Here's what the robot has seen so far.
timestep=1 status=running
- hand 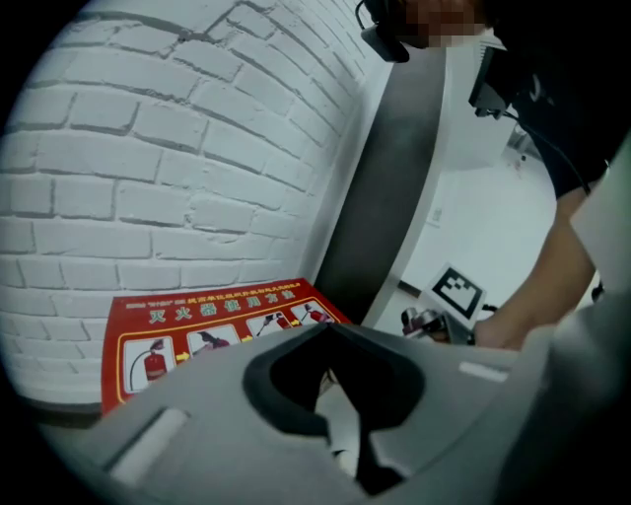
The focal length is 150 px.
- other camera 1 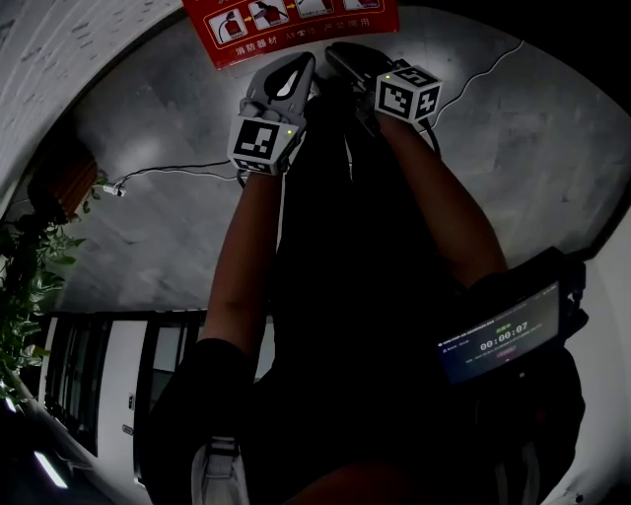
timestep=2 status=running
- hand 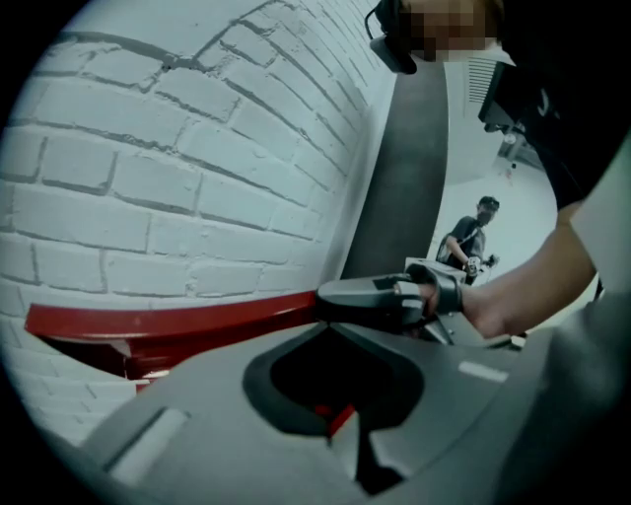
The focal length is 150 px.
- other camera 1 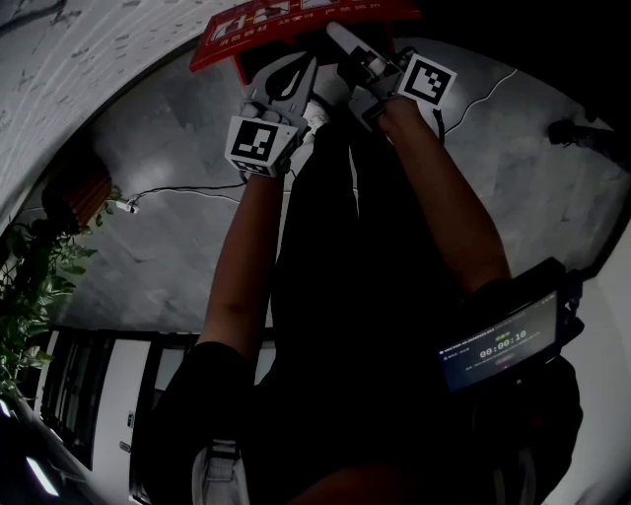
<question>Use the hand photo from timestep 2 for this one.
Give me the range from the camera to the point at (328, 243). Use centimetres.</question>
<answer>I'd estimate 39.7 centimeters.</answer>
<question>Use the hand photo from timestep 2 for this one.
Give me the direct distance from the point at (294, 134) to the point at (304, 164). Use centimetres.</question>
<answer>Around 6.0 centimeters.</answer>
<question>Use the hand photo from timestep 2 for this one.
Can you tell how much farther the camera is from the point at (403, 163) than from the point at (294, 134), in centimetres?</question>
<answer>Roughly 11.9 centimeters farther from the camera.</answer>
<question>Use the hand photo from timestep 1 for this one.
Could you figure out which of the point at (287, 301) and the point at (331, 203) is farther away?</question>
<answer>The more distant is the point at (331, 203).</answer>
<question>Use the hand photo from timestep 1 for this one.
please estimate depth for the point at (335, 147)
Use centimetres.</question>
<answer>Its depth is about 35.7 centimeters.</answer>
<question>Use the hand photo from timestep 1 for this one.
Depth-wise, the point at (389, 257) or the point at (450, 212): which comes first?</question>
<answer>Closer: the point at (389, 257)</answer>
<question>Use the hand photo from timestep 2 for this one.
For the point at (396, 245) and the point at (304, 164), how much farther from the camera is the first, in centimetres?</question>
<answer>Around 8.5 centimeters, I think.</answer>
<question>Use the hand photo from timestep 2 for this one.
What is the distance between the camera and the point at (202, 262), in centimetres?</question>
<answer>Around 18.7 centimeters.</answer>
